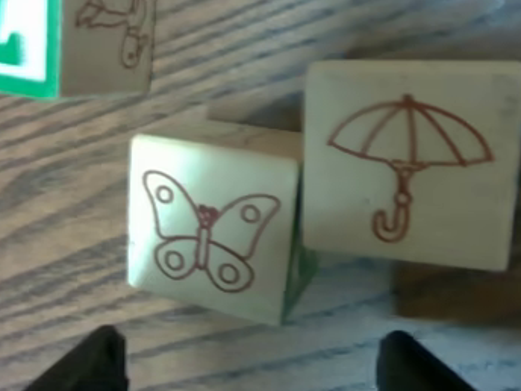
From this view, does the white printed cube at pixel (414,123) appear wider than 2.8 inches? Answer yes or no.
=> no
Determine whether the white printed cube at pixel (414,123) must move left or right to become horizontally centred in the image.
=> left
